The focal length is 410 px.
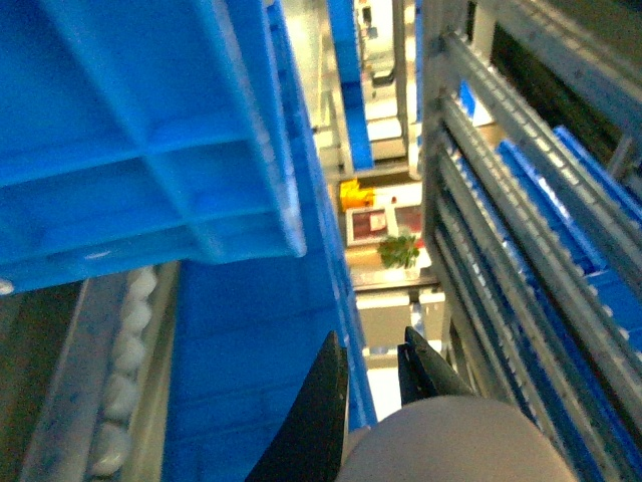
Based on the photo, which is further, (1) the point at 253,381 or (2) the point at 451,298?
(2) the point at 451,298

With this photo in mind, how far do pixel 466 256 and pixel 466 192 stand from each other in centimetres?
17.1

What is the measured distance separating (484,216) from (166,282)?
697 millimetres

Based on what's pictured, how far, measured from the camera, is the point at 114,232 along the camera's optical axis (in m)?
0.115

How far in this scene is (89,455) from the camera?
265 millimetres

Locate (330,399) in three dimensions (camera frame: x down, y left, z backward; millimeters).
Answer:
(28, 0, -76)

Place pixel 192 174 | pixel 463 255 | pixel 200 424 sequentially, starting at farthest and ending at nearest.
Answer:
pixel 463 255
pixel 200 424
pixel 192 174

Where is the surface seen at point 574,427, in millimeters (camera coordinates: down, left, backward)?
(322, -442, -723)

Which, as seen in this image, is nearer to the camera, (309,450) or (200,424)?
(309,450)

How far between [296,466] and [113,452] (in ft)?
0.914

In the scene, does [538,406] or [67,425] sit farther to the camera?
[538,406]

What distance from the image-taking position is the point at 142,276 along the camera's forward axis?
0.364 metres

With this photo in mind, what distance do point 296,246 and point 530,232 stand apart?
630mm

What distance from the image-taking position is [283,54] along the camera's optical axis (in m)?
0.628

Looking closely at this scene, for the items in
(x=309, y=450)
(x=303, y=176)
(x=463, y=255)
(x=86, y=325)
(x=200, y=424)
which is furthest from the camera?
(x=463, y=255)

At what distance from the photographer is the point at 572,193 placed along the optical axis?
0.513m

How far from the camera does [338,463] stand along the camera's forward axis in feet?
0.217

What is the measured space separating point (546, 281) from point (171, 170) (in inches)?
27.00

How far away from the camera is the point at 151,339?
15.15 inches

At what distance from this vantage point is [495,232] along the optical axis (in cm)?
86.3

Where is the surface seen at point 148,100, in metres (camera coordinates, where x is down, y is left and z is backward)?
(-0.034, 0.042, -0.091)

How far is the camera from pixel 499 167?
75.3 centimetres

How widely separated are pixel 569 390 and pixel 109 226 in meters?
0.782
